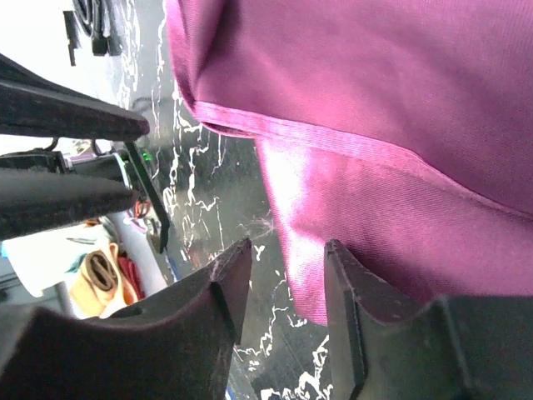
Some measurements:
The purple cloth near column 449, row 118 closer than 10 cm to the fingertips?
Yes
